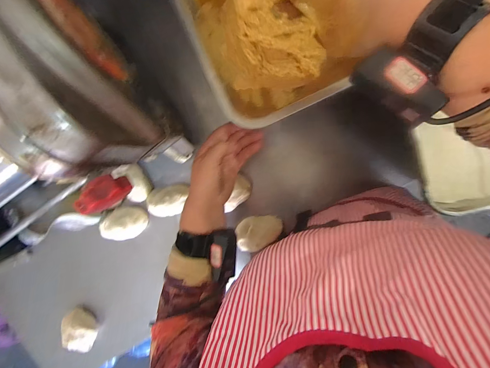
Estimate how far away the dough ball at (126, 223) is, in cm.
50.6
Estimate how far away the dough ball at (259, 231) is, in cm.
48.7
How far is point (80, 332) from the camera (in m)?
0.517
